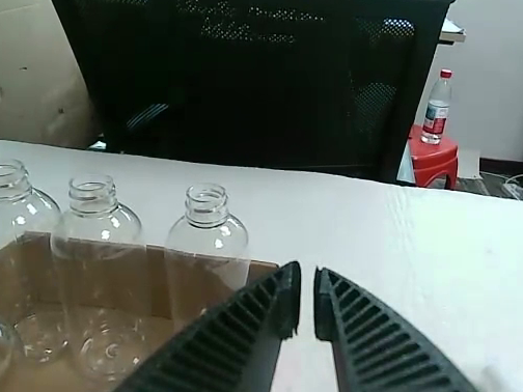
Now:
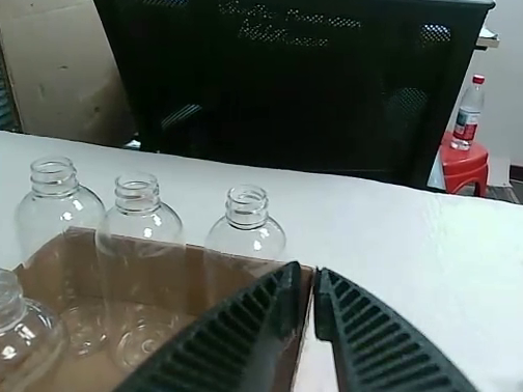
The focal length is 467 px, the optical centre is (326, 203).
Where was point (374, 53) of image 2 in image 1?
[339, 48]
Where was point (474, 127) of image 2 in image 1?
[443, 120]
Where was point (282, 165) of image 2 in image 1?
[252, 163]
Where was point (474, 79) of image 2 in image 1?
[442, 73]
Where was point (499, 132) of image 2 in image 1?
[468, 125]
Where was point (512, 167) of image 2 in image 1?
[481, 159]
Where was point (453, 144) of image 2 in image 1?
[424, 138]
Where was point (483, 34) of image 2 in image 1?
[447, 29]
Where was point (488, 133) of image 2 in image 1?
[456, 126]
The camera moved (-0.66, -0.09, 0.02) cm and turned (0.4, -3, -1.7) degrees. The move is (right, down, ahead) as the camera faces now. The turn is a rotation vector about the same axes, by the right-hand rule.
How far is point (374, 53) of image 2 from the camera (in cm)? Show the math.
In image 1: (339, 48)
Lens distortion: small
Without the rotation = (339, 48) rotated by (-0.4, 3, 1.7) degrees = (368, 52)
Disparity in x = 368 − 374 = -6 px, too small to triangulate
Depth by eye ≈ 54.0 cm
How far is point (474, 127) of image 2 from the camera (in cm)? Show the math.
In image 1: (443, 120)
Lens distortion: small
Without the rotation = (443, 120) rotated by (-0.4, 3, 1.7) degrees = (472, 126)
Disparity in x = 472 − 474 = -2 px, too small to triangulate
Depth by eye ≈ 139.2 cm
